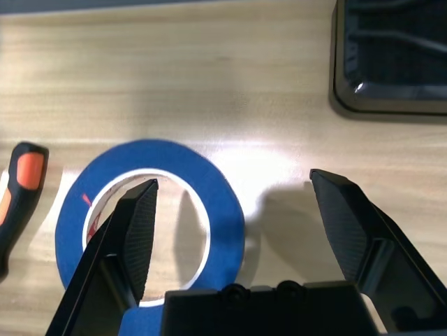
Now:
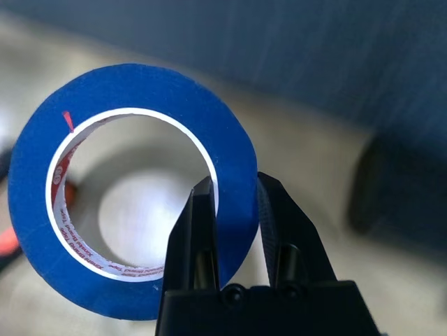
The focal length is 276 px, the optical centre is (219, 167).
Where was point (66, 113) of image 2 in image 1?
moved
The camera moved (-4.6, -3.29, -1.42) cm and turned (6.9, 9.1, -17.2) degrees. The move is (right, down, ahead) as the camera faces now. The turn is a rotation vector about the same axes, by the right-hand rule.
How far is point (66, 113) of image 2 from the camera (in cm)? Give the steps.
Match in image 1: it moved, so can't triangulate
Depth: about 11.5 cm
